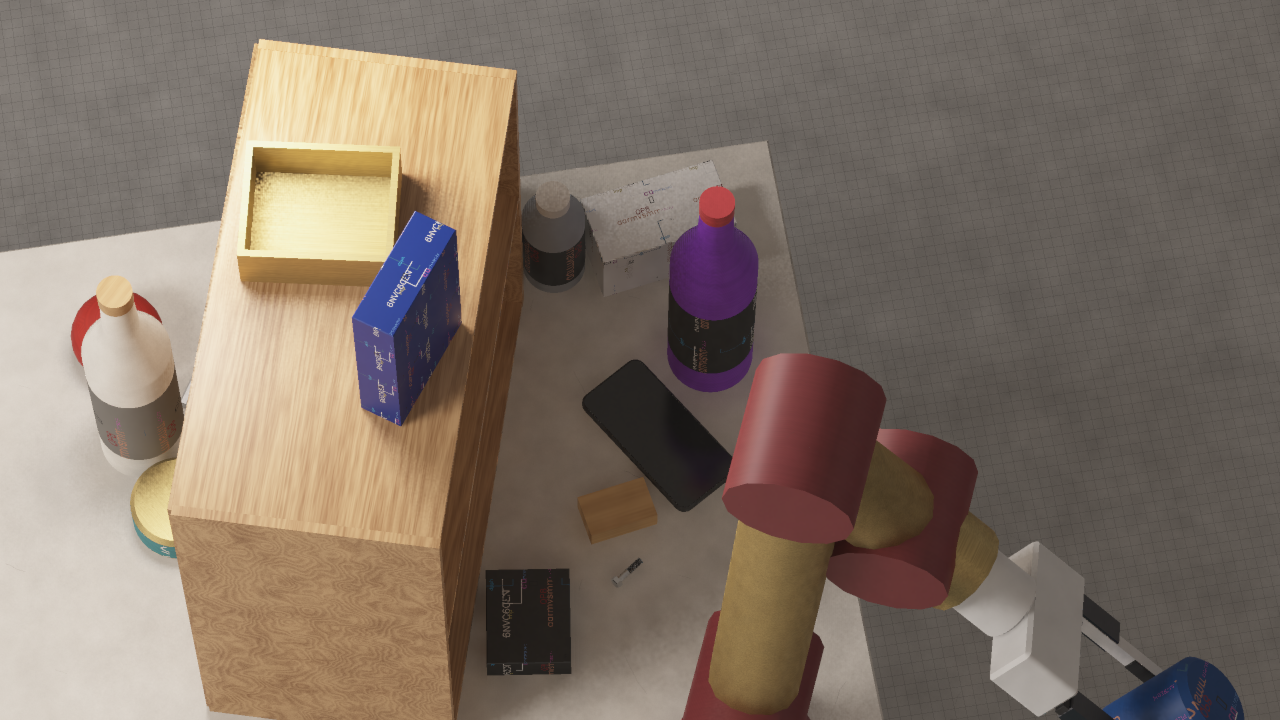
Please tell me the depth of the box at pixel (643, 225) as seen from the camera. 4.42 m
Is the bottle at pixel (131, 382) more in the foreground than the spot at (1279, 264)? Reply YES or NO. YES
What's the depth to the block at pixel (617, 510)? 4.36 m
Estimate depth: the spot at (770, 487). 3.60 m
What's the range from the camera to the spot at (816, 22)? 5.53 m
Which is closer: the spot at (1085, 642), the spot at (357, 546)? the spot at (357, 546)
